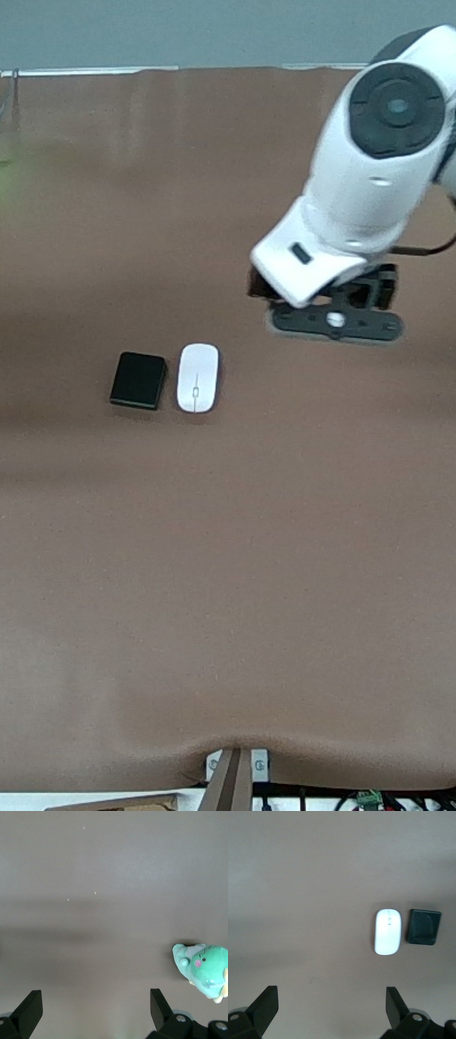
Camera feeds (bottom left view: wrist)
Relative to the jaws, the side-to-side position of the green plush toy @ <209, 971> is 240 mm to the right.
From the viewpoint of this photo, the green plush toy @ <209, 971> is 409 mm away.
